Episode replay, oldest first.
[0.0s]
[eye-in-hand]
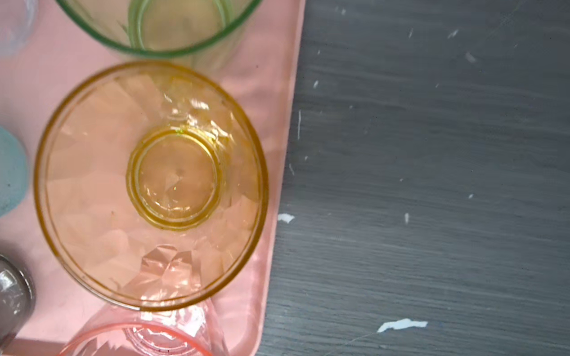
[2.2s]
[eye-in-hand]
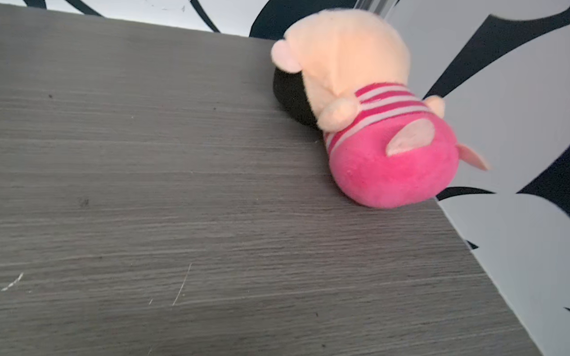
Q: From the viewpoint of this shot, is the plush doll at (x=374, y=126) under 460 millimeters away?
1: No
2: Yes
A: 2
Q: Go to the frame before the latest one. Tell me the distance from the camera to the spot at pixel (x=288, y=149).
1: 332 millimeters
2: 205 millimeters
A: 2
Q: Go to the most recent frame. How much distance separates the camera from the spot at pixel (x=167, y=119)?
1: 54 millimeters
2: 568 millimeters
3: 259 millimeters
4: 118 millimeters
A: 3
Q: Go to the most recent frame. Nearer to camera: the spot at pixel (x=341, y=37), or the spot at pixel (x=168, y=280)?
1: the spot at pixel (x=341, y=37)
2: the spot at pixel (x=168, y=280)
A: 2
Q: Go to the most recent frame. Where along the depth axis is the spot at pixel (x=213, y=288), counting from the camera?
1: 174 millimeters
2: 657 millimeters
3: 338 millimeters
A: 1
